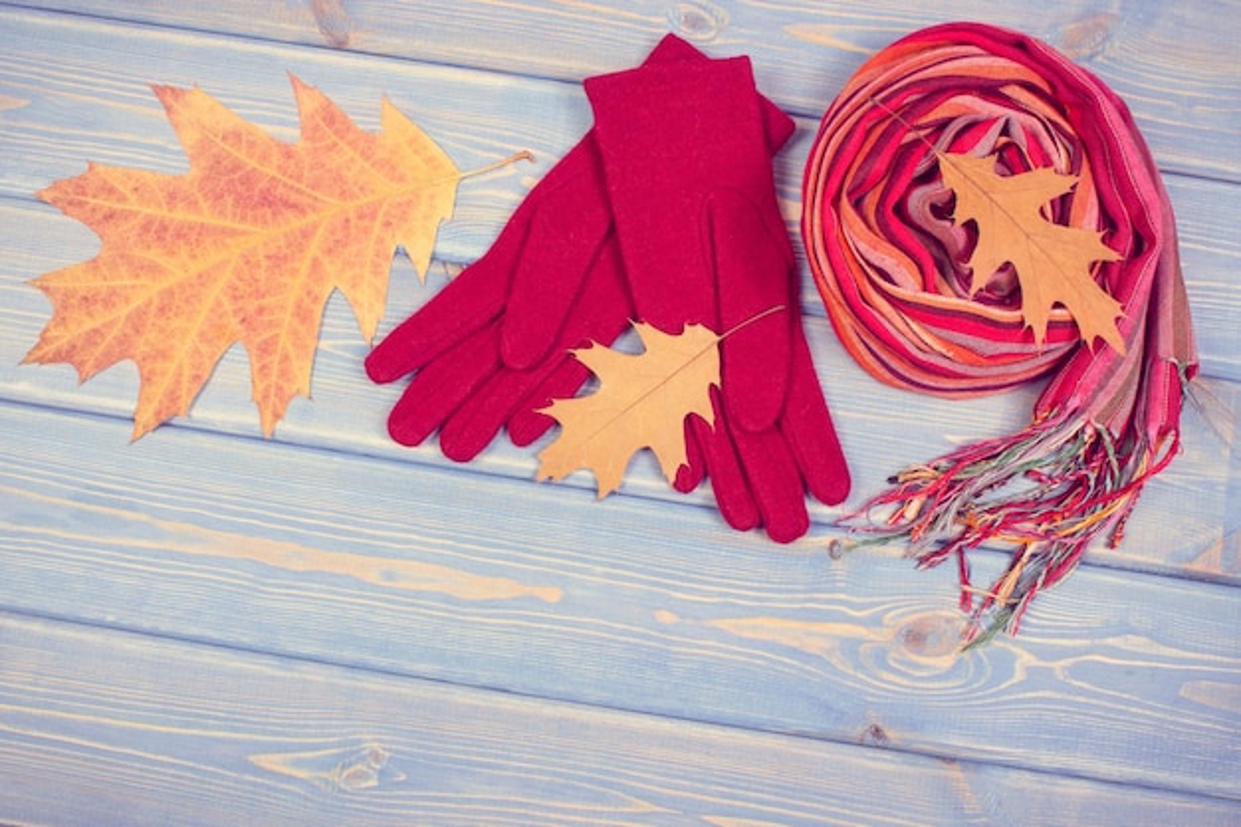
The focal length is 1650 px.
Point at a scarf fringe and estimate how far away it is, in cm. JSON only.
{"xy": [1015, 510], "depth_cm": 77.6}
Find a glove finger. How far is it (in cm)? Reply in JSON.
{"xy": [752, 310], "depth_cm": 77.4}
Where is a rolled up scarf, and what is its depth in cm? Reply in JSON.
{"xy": [988, 328], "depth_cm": 74.3}
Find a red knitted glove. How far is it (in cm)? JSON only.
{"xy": [720, 280], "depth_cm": 77.5}
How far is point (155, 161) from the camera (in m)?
0.800
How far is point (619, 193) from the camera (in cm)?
78.0
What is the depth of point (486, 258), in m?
0.786
